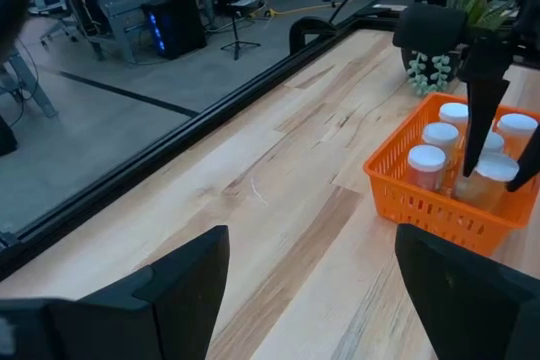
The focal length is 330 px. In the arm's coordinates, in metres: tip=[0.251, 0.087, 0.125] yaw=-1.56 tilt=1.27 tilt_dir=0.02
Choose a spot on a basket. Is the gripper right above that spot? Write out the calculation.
Basket: at (476, 228)
Spot straight below the gripper: below the picture
Gap right in the picture ≈ 0.115 m
Gap up in the picture ≈ 0.079 m
Picture right, in the arm's axes = (cos(yaw), sin(yaw)) = (cos(-1.56), sin(-1.56)) = (0.011, -1.000)
Picture up, in the arm's axes = (-sin(yaw), cos(yaw)) = (1.000, 0.011)
Move = gap right · picture right + gap up · picture up = 0.115 · (0.011, -1.000) + 0.079 · (1.000, 0.011) = (0.080, -0.114) m
New position = tip + move = (0.251, 0.087) + (0.080, -0.114) = (0.331, -0.027) m
Distance to move = √(0.080² + (-0.114)²) = 0.139 m
Lined up (within 0.02 m)? 0.139 ≥ 0.02, so no
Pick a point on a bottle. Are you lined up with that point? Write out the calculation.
Bottle: at (427, 156)
Spot straight below the gripper: below the picture
Gap right in the picture ≈ 0.094 m
Gap up in the picture ≈ 0.131 m
Picture right, in the arm's axes = (cos(yaw), sin(yaw)) = (cos(-1.56), sin(-1.56)) = (0.011, -1.000)
Picture up, in the arm's axes = (-sin(yaw), cos(yaw)) = (1.000, 0.011)
Move = gap right · picture right + gap up · picture up = 0.094 · (0.011, -1.000) + 0.131 · (1.000, 0.011) = (0.132, -0.093) m
New position = tip + move = (0.251, 0.087) + (0.132, -0.093) = (0.383, -0.006) m
Distance to move = √(0.132² + (-0.093)²) = 0.161 m
Lined up (within 0.02 m)? 0.161 ≥ 0.02, so no
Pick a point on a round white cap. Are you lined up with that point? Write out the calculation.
Round white cap: at (440, 133)
Spot straight below the gripper: below the picture
Gap right in the picture ≈ 0.115 m
Gap up in the picture ≈ 0.160 m
Picture right, in the arm's axes = (cos(yaw), sin(yaw)) = (cos(-1.56), sin(-1.56)) = (0.011, -1.000)
Picture up, in the arm's axes = (-sin(yaw), cos(yaw)) = (1.000, 0.011)
Move = gap right · picture right + gap up · picture up = 0.115 · (0.011, -1.000) + 0.160 · (1.000, 0.011) = (0.161, -0.113) m
New position = tip + move = (0.251, 0.087) + (0.161, -0.113) = (0.412, -0.026) m
Distance to move = √(0.161² + (-0.113)²) = 0.197 m
Lined up (within 0.02 m)? 0.197 ≥ 0.02, so no
